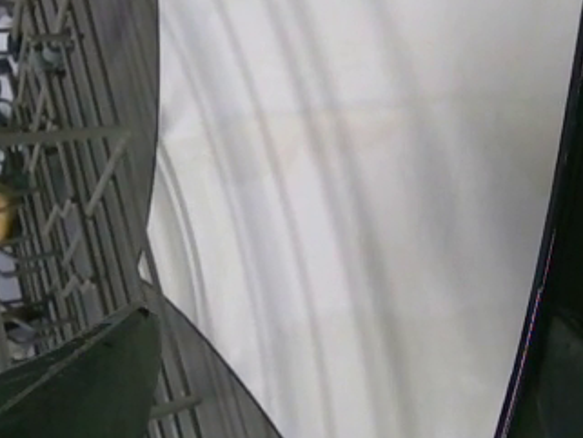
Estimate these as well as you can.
I want to know how far the spot at pixel column 336, row 62 is from the camera. In millimeters, please. Leave out the unit. 195
I want to know how far the spot at pixel column 69, row 42 is from the camera. In millimeters, please. Leave out the unit. 383
I want to know how far the spot at pixel column 503, row 308 is from the camera. In millimeters, please. Leave out the unit. 150
I want to know how far the spot at pixel column 360, row 146 is from the camera. In millimeters, please. Leave out the unit. 191
I want to know how far the spot at pixel column 9, row 389 is from the camera. In millimeters, please. Leave out the unit. 100
I want to know how far the spot at pixel column 367, row 291 is from the camera. In millimeters, please. Leave out the unit. 198
